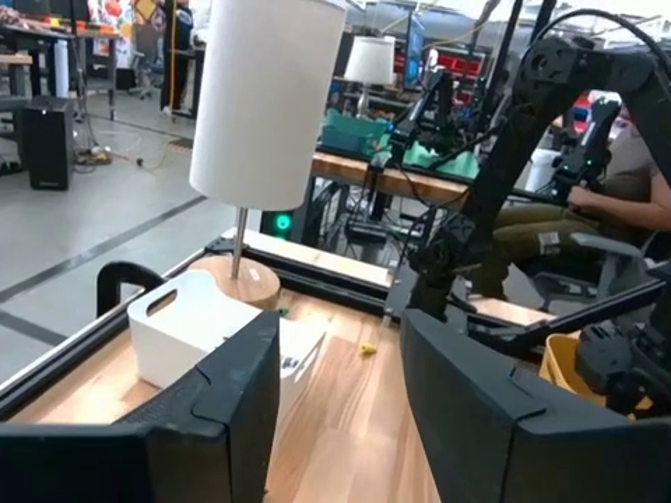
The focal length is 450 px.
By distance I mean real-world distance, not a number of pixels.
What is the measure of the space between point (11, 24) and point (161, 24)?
2.190m

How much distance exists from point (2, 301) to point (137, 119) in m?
4.121

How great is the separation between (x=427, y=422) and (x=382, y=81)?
250.3cm

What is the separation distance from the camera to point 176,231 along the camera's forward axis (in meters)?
2.972

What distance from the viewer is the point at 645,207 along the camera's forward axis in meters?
1.704

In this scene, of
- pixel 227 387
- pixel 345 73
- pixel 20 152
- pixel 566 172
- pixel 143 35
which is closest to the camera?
pixel 227 387

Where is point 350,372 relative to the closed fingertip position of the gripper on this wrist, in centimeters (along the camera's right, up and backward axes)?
(1.5, -13.4, -46.7)

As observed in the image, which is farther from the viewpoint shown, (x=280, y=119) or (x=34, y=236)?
(x=34, y=236)

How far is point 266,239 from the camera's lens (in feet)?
2.896

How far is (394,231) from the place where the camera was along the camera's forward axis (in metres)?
2.830

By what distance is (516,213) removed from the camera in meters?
1.871

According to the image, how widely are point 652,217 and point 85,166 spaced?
3966 mm

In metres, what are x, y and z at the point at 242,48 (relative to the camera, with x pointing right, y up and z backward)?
(-0.101, 0.220, -0.483)

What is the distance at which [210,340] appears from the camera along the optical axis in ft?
1.885

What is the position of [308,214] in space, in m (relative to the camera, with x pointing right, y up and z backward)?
(-0.131, 0.172, -2.111)

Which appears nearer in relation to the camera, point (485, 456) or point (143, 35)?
point (485, 456)

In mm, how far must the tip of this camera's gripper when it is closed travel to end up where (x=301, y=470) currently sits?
373

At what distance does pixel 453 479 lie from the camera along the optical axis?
80 millimetres

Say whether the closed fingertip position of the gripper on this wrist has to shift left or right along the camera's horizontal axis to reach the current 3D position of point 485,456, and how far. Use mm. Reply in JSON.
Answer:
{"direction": "right", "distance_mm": 20}

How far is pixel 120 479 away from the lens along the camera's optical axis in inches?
1.35

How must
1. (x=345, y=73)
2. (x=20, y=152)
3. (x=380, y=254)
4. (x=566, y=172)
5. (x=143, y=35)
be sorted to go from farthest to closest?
1. (x=143, y=35)
2. (x=20, y=152)
3. (x=380, y=254)
4. (x=345, y=73)
5. (x=566, y=172)

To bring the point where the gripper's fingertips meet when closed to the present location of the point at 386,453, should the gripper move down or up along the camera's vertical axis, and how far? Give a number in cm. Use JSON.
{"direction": "down", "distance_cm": 18.9}

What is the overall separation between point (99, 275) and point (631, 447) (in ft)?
2.238

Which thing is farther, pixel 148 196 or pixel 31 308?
pixel 148 196

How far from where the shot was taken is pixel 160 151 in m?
4.590

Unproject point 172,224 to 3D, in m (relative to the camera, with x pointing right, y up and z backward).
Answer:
(-1.136, 0.189, -3.077)

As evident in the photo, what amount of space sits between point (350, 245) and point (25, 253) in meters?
1.825
